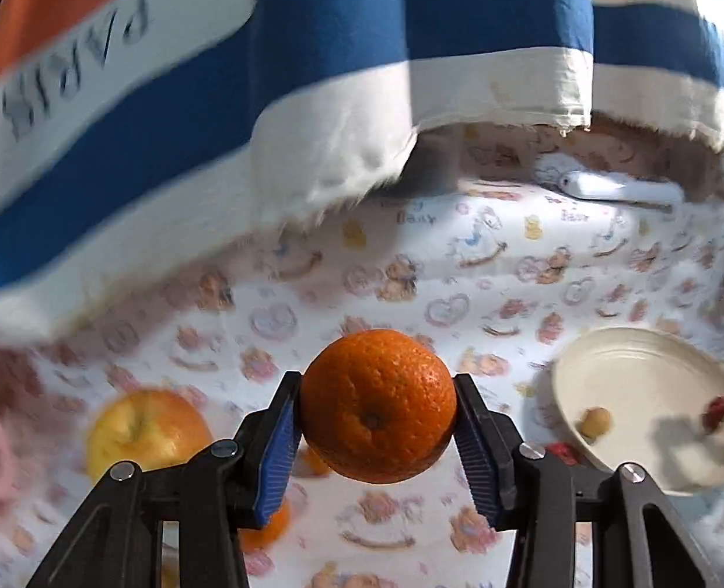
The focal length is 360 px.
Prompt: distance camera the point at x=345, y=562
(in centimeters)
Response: Close to 15.8 cm.

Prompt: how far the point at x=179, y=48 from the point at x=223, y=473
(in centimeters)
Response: It comes to 19.5 cm.

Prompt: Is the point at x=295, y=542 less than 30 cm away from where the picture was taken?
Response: yes

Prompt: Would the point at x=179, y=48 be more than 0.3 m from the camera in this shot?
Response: no

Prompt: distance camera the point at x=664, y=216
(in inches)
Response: The camera is 9.9 in from the point at x=664, y=216.

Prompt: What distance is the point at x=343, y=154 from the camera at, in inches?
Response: It's roughly 5.1 in from the lens.

